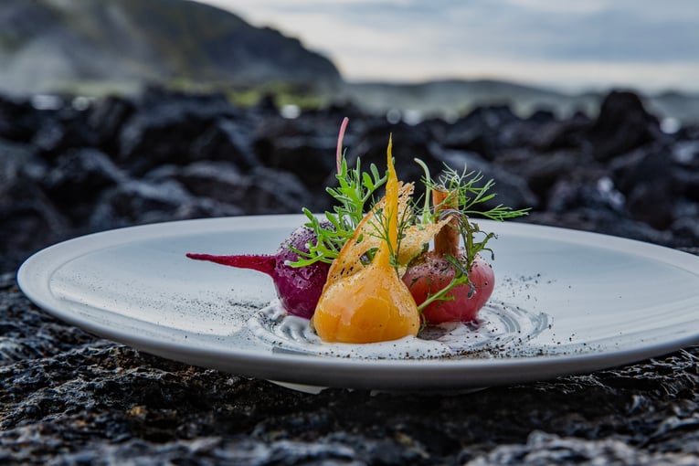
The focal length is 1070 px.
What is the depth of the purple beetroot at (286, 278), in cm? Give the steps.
Edge pixels: (190, 253), (309, 319)
Real size ≈ 5.5 cm
Size in the image = √((309 - 190)² + (319 - 253)²) = 136 px
Distance from the camera = focal length · real size / size in the image = 1070 · 5.5 / 136 = 43.3 cm
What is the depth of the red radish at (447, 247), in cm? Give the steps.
Edge pixels: (432, 192), (487, 300)
Real size ≈ 4.7 cm
Size in the image = √((487 - 432)² + (300 - 192)²) = 121 px
Distance from the camera = focal length · real size / size in the image = 1070 · 4.7 / 121 = 41.6 cm
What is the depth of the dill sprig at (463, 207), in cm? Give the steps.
Edge pixels: (415, 158), (493, 259)
Real size ≈ 4.9 cm
Size in the image = √((493 - 415)² + (259 - 158)²) = 128 px
Distance from the camera = focal length · real size / size in the image = 1070 · 4.9 / 128 = 41.0 cm
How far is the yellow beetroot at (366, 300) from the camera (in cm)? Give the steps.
Edge pixels: (313, 317), (420, 317)
Real size ≈ 3.7 cm
Size in the image = 420 - 313 = 107 px
Distance from the camera = focal length · real size / size in the image = 1070 · 3.7 / 107 = 37.0 cm
